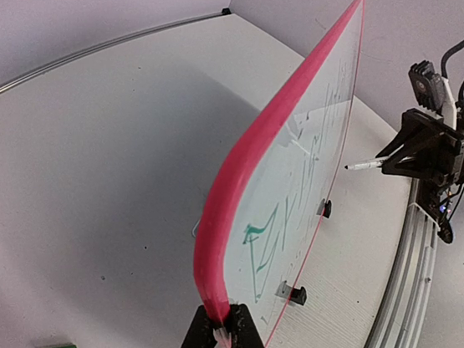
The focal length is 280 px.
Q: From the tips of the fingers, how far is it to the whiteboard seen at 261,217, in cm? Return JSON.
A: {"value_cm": 4.2}
